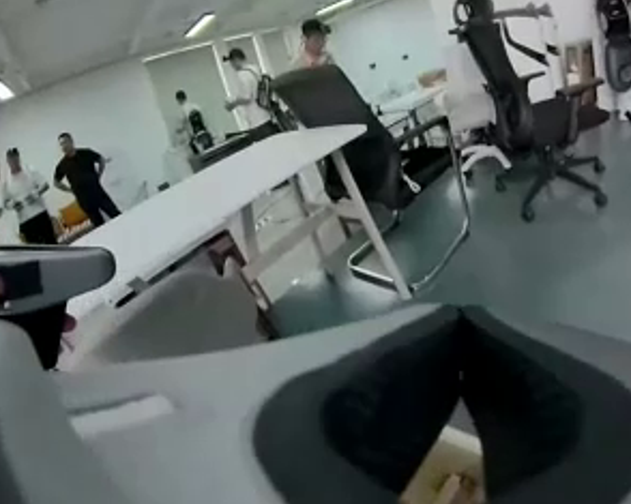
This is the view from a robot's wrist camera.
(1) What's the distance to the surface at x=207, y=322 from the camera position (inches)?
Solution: 24.8
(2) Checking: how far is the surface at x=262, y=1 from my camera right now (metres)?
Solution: 4.826
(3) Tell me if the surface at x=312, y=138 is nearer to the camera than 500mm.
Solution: No.
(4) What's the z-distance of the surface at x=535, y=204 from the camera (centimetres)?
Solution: 146.8
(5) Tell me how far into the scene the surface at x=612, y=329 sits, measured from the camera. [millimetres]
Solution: 790
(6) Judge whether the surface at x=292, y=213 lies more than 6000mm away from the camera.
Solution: No.
